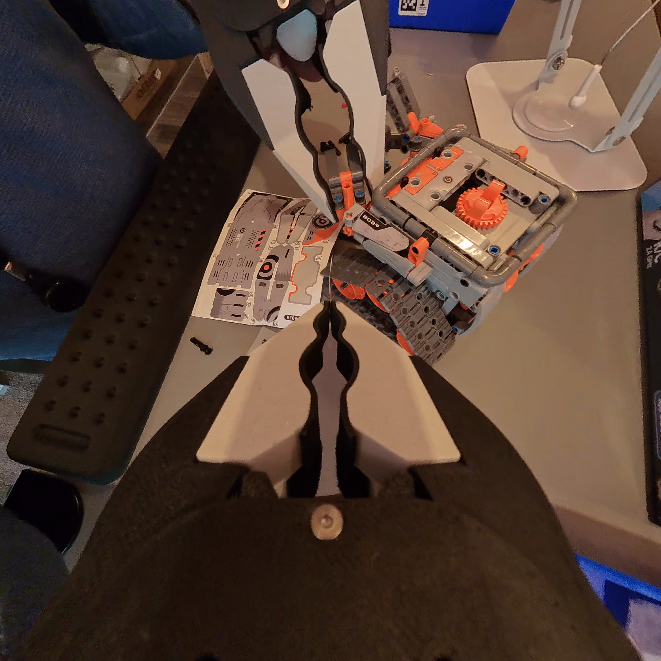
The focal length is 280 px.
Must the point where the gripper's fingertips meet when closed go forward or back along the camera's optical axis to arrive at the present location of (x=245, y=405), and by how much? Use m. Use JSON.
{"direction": "back", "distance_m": 0.076}

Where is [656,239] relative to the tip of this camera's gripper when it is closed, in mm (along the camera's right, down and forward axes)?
(308, -72, 111)

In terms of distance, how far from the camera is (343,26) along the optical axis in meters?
0.14

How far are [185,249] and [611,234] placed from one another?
0.44m

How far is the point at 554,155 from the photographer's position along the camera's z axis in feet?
1.05

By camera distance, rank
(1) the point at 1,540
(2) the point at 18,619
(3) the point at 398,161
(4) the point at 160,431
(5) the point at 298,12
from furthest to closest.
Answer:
(3) the point at 398,161 → (1) the point at 1,540 → (2) the point at 18,619 → (5) the point at 298,12 → (4) the point at 160,431

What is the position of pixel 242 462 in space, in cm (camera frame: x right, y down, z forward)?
(-2.0, 3.0, 6.3)

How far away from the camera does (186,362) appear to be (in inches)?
10.30

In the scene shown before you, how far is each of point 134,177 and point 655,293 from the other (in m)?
0.51

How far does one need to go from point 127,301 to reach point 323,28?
0.848 ft

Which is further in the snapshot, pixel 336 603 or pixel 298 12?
pixel 298 12

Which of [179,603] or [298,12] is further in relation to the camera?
[298,12]

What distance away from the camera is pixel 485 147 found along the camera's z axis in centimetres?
18.0

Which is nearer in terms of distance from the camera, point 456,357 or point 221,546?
point 221,546

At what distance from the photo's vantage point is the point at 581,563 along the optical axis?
15.6 centimetres

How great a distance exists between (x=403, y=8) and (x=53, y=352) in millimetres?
650

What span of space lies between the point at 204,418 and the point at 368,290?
145 millimetres

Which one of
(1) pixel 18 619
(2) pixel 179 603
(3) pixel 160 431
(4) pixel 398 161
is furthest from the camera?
(4) pixel 398 161

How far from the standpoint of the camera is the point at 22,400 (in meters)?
1.36

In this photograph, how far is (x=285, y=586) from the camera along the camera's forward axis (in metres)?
0.04

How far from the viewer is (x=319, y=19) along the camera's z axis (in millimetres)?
149

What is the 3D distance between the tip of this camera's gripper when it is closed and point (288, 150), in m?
0.11

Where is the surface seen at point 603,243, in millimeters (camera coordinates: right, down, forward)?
(279, -89, 284)

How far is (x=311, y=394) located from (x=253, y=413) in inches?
0.65

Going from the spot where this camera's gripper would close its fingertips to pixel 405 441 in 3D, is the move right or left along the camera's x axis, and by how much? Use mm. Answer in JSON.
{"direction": "right", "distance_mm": 18}

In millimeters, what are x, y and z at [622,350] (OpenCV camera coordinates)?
(260, 18, 247)

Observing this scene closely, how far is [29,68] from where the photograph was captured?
19.9 centimetres
